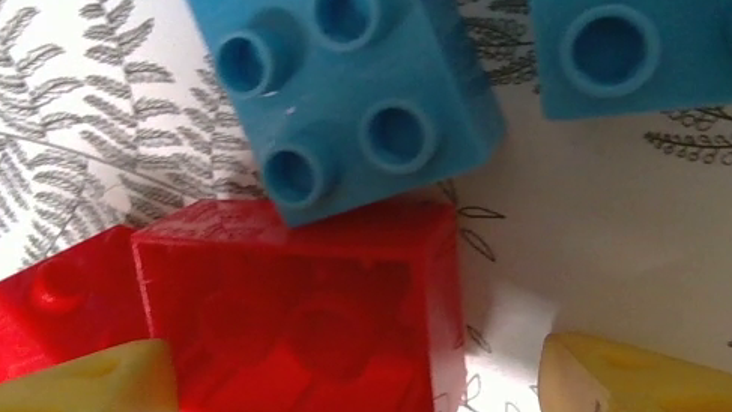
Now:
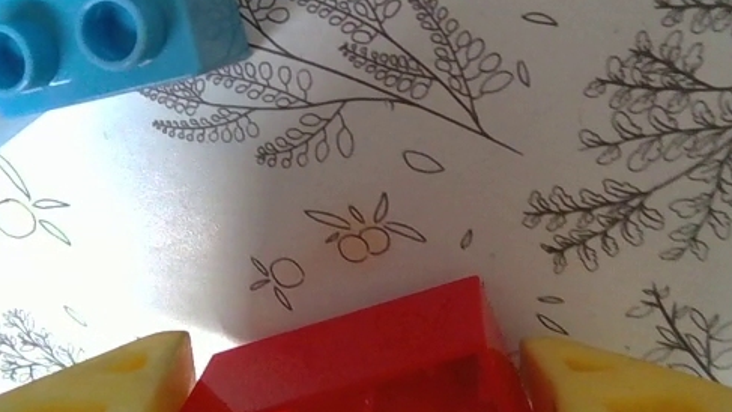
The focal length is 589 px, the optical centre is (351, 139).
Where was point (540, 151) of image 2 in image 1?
out of view
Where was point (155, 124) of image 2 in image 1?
[648, 136]
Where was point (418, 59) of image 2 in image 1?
out of view
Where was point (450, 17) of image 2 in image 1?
out of view
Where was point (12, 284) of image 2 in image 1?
hidden
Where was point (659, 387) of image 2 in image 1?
on the gripper
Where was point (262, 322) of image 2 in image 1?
out of view
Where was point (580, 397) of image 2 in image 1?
on the gripper
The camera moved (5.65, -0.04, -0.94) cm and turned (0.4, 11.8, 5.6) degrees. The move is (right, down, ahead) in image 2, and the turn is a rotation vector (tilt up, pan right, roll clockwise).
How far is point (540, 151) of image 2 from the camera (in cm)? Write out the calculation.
Match in image 1: out of view, so can't triangulate
Depth by eye ~ 8.8 cm
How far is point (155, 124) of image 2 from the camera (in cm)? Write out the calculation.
Match in image 1: (648, 136)
Lens distortion: small
With the camera's turn undone = (648, 136) rotated by (-0.4, -11.8, -5.6) degrees = (507, 119)
Shift in x = 507 - 155 = 352 px
Pixels from centre = 507 - 351 = 156 px
Depth = (focal length * move right - pixels from centre * move ahead) / shift = (589 * 5.65 - 156 * (-0.94)) / 352 = (3327.85 - (-146.64)) / 352 = 3474.49 / 352 = 9.9 cm
